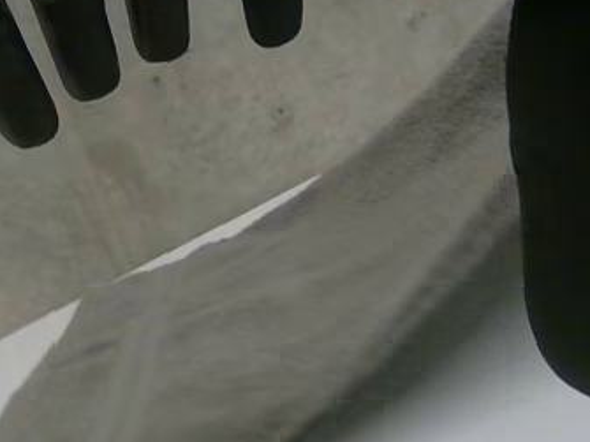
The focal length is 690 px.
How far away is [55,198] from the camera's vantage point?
61.5 centimetres

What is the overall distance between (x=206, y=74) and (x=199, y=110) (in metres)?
0.035

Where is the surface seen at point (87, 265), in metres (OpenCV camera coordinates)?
(-0.192, 0.041, 0.632)

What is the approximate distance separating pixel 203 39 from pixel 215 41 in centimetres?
1.3

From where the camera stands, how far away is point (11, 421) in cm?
45.1

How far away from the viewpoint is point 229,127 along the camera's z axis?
0.695 meters

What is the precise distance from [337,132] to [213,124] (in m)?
0.145

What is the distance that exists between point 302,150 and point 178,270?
20.0 cm

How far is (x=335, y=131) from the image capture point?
75.7 cm

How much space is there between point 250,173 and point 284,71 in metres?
0.112

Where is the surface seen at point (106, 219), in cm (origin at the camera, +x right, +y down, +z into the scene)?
(-17.5, -0.1, 63.8)

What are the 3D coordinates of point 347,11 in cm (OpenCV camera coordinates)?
(5.6, -22.3, 75.6)

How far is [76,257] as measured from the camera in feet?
2.057

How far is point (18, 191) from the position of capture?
59.9 cm

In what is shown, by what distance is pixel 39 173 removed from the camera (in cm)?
60.7

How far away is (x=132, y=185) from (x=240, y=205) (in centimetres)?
11.2

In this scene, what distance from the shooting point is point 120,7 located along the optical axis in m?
0.633

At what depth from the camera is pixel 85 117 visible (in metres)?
0.625
